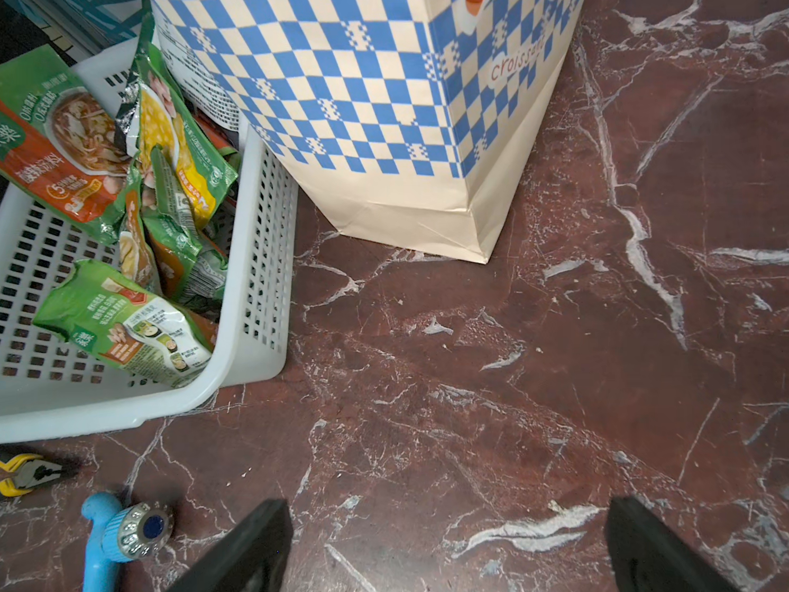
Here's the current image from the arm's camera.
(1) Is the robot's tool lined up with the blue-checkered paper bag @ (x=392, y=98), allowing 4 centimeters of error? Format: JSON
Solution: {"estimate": false}
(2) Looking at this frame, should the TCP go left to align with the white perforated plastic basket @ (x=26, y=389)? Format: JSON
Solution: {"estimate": true}
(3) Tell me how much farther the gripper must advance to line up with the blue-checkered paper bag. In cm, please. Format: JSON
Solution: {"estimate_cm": 14.0}
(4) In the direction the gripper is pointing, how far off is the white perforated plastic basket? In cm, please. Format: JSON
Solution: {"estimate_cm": 17.7}
